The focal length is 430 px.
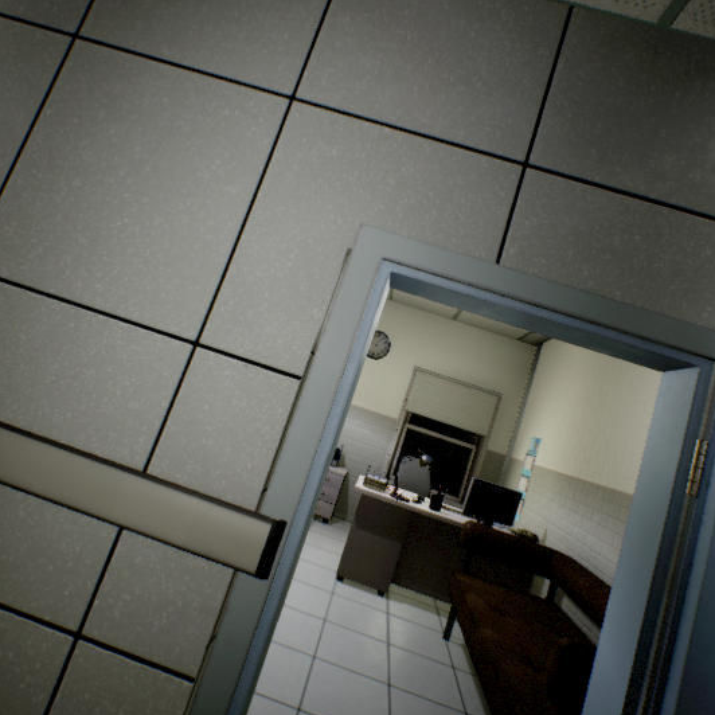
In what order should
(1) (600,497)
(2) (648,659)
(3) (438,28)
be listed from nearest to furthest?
(2) (648,659) < (3) (438,28) < (1) (600,497)

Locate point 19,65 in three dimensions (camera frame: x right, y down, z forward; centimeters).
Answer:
(-133, -115, 174)

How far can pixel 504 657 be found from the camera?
2301mm

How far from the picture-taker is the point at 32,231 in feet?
5.37

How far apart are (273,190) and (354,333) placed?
2.07ft

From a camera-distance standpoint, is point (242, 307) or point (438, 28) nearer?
point (242, 307)

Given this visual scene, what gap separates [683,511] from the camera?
1339 millimetres

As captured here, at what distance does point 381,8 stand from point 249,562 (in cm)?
209

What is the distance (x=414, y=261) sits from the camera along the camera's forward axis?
1497 mm

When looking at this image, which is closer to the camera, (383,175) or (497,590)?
(383,175)

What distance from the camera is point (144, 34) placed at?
173cm

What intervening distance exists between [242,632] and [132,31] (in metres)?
2.24

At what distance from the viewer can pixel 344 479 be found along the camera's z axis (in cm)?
608

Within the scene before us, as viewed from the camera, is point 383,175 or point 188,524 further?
point 383,175

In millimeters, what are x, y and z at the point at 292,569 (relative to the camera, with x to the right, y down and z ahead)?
(-218, 717, 1476)

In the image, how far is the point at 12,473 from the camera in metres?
1.46

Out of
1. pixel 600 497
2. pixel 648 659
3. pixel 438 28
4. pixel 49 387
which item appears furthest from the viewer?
pixel 600 497

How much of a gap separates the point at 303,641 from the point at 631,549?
2284mm

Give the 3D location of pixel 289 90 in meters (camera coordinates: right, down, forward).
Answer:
(-0.26, -1.03, 1.65)

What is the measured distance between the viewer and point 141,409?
1.52m

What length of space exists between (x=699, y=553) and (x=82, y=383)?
6.83 feet

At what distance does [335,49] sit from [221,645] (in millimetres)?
2146

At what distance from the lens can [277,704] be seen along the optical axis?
88.8 inches
